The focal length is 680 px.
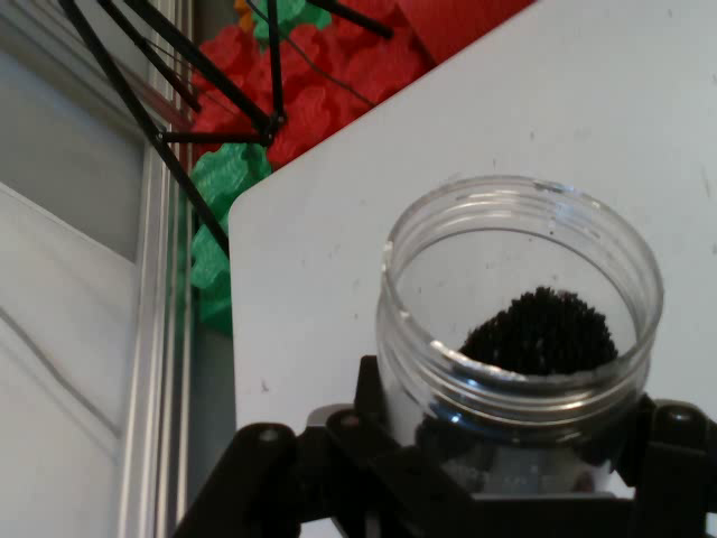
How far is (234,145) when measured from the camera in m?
1.08

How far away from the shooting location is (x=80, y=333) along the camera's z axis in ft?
2.87

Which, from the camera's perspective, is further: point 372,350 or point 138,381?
point 138,381

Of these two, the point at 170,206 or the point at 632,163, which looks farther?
the point at 170,206

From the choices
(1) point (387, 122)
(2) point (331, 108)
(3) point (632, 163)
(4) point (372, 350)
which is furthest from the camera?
(2) point (331, 108)

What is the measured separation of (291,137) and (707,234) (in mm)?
626

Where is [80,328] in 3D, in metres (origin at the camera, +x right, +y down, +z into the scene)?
(-0.358, 0.077, 0.880)

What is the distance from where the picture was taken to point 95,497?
78.9 centimetres

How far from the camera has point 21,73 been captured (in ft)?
3.33

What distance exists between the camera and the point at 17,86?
3.251ft

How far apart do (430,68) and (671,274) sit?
50.2 cm

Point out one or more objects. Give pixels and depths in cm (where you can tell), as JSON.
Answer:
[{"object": "bare desk", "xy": [336, 280], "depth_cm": 73.5}, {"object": "dark grains", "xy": [538, 332]}, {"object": "tripod legs", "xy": [165, 144], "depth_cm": 85.6}]

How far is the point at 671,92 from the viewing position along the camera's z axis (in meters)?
0.61

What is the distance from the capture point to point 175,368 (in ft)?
2.88

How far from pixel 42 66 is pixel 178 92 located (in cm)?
20.6

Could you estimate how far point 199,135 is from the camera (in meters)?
0.90

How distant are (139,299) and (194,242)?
12.2 centimetres

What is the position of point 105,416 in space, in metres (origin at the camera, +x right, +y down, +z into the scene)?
(-0.312, 0.182, 0.843)
